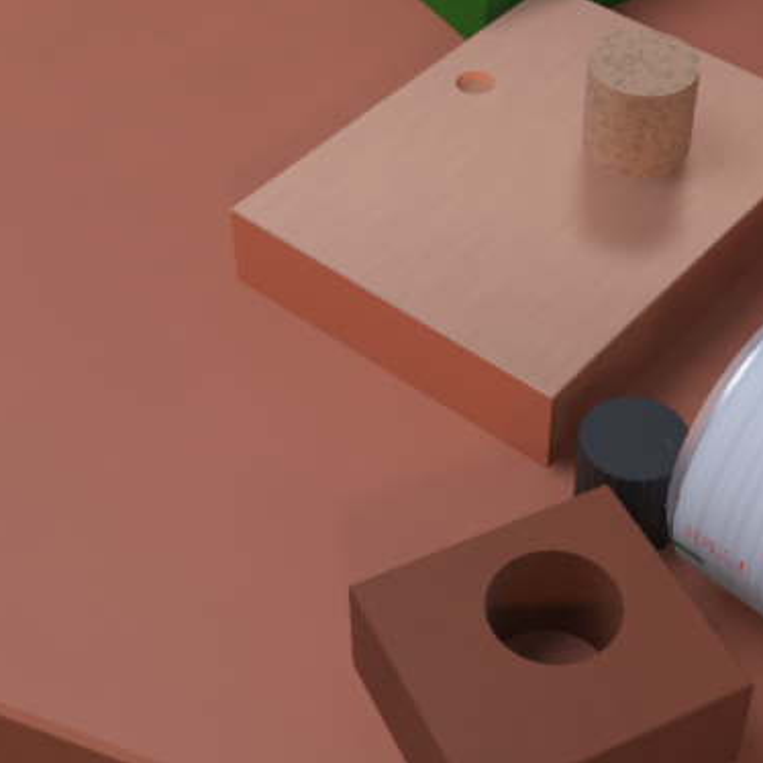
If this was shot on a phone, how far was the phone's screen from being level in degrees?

43°

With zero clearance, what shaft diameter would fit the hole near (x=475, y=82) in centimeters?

1.2 cm

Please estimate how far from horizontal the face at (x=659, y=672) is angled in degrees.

0°

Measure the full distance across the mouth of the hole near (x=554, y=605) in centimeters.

3.0 cm

